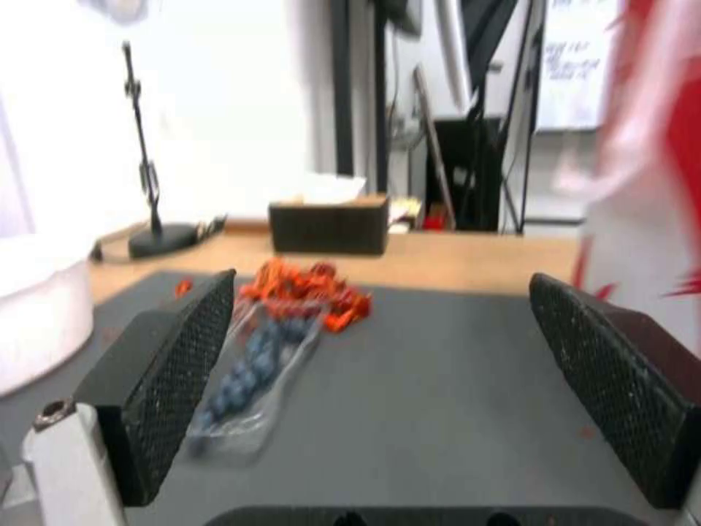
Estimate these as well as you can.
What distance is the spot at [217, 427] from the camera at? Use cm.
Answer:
33cm
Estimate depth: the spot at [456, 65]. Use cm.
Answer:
116cm
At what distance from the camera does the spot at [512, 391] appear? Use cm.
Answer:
35cm
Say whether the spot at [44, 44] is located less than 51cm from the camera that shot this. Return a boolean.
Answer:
False
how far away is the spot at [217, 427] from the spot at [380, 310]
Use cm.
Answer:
25cm
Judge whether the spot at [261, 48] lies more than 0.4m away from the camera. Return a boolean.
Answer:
True
